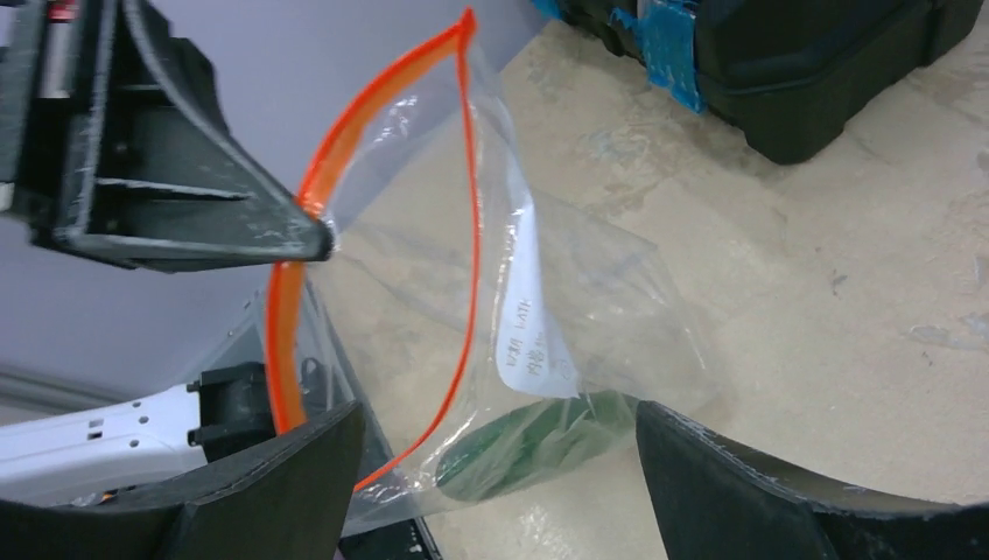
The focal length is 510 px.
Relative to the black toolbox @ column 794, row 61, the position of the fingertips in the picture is lower.
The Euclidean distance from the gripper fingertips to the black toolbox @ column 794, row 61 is 30.0 centimeters.
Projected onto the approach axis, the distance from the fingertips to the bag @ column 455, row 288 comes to 31.1 centimeters.
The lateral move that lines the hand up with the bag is 4.4 centimeters left.
